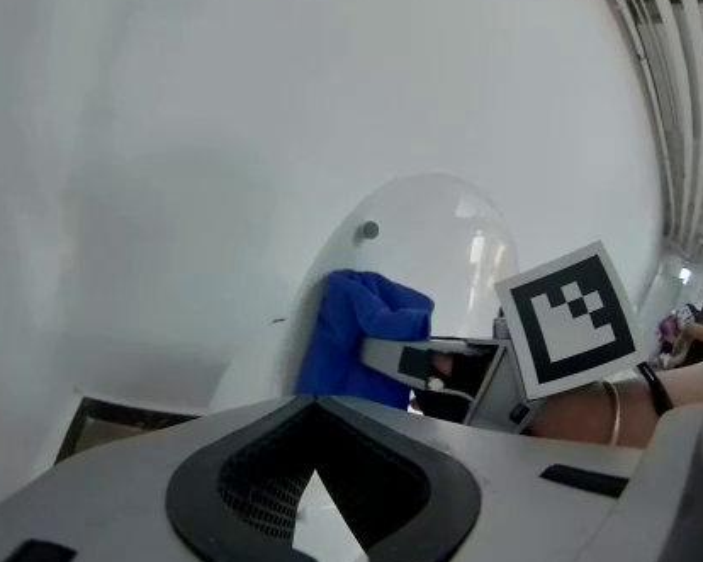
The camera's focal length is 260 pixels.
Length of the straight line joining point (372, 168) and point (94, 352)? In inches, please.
30.3
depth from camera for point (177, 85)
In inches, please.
12.0
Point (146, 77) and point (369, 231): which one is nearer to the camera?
point (369, 231)
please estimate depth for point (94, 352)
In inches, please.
16.2
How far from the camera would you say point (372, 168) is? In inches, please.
20.2
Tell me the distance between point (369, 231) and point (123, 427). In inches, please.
33.4
